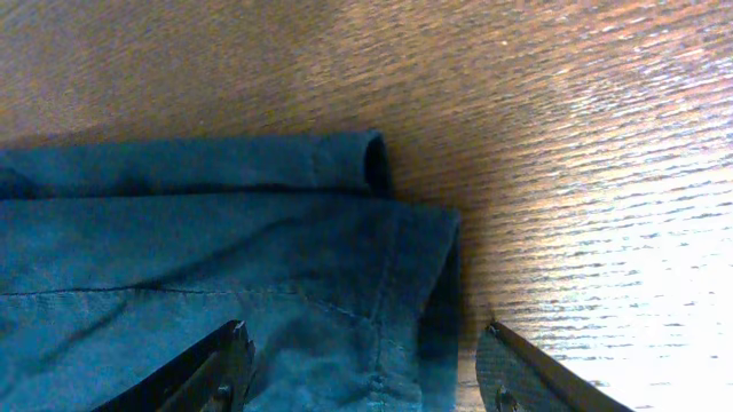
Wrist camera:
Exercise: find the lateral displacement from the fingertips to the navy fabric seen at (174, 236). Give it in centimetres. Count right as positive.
-6
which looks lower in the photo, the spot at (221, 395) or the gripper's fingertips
the spot at (221, 395)
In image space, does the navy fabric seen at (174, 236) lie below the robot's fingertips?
no
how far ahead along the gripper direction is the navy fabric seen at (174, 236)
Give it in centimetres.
3
